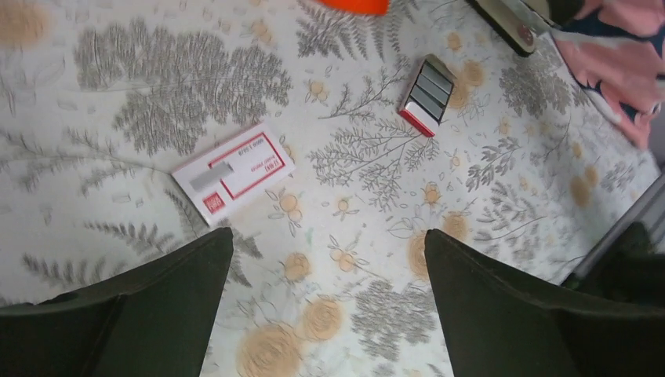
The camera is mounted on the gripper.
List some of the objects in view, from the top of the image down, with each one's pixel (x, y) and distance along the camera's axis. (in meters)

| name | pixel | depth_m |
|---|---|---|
| pink patterned cloth | [613, 49] | 0.415 |
| small red white box | [424, 105] | 0.301 |
| small red white box | [225, 178] | 0.209 |

